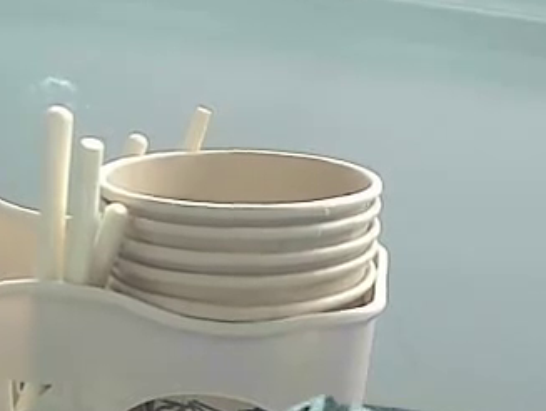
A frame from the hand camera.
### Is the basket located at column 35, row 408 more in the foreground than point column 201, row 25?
yes

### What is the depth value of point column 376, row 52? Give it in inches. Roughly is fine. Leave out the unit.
17

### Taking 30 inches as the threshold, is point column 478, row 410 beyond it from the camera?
no

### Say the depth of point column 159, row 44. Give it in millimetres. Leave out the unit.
457

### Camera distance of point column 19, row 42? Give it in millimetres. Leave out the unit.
476

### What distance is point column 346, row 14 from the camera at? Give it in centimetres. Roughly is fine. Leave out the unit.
43

